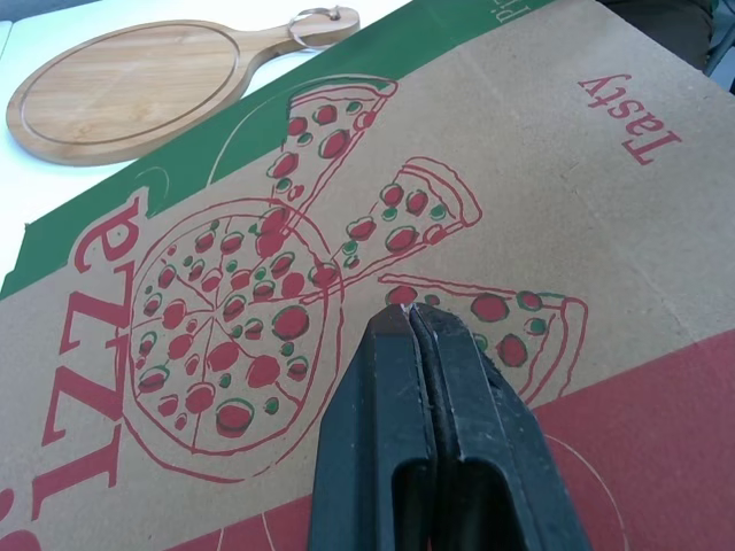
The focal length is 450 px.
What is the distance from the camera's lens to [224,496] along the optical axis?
105 millimetres

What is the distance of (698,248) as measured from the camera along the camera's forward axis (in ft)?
0.298

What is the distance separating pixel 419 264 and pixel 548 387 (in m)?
0.044

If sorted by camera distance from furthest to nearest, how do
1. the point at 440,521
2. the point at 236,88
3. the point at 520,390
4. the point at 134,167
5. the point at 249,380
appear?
1. the point at 236,88
2. the point at 134,167
3. the point at 249,380
4. the point at 520,390
5. the point at 440,521

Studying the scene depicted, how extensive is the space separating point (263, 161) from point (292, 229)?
0.040 m

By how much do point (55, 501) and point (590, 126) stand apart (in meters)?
0.178

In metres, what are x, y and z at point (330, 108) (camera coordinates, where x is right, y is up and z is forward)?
(-0.014, 0.062, 0.168)

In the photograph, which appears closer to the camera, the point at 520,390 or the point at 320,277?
the point at 520,390

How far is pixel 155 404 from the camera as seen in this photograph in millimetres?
129

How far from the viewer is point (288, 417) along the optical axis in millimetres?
109

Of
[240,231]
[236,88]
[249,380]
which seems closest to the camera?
[249,380]

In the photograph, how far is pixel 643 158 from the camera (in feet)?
0.349

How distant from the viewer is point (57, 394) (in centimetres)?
14.8

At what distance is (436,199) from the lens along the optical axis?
125mm

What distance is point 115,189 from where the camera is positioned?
7.94 inches

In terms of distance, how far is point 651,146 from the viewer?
0.108 meters

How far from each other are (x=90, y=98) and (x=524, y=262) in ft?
1.354

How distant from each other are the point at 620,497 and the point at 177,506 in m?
0.097

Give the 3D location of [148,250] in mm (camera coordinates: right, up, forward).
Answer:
(-82, 9, 169)

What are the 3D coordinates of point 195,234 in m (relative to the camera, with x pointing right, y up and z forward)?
(-0.062, 0.014, 0.162)

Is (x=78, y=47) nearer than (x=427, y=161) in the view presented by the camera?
No
